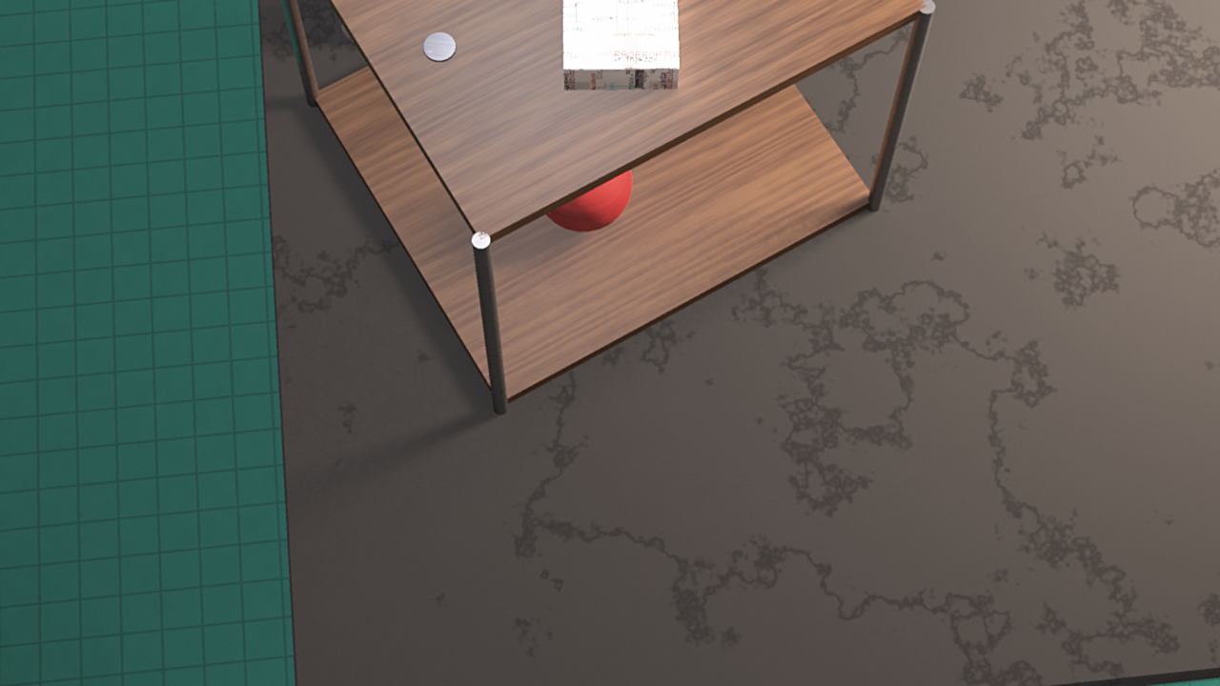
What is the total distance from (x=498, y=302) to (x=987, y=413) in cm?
39.3

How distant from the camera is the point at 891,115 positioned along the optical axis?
162.0 centimetres

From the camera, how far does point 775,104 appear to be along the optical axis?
178.9cm

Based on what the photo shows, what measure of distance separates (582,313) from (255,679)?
0.981m

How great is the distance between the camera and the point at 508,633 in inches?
64.24

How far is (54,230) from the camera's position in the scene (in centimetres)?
273.4

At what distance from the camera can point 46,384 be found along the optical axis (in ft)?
8.711

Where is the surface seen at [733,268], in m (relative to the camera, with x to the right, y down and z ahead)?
(0.098, -0.060, 1.733)

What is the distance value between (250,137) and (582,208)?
1.190m

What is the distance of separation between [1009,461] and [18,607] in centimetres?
134.0

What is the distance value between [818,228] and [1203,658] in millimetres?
445

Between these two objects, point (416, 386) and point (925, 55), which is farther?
point (925, 55)

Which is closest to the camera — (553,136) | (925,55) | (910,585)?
(553,136)

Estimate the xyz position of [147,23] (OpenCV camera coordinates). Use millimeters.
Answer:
(-605, -418, 2847)

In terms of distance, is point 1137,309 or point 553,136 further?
point 1137,309

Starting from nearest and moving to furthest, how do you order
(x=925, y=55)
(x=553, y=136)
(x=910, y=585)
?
(x=553, y=136) < (x=910, y=585) < (x=925, y=55)

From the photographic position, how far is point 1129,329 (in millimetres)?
1728

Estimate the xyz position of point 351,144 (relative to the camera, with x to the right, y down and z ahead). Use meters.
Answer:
(-0.211, -0.162, 1.773)

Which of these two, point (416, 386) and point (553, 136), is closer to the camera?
point (553, 136)

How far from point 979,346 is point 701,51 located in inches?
15.63

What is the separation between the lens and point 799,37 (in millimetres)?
1471

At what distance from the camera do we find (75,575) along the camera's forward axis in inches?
100.94

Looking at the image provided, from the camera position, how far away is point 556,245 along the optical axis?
68.48 inches
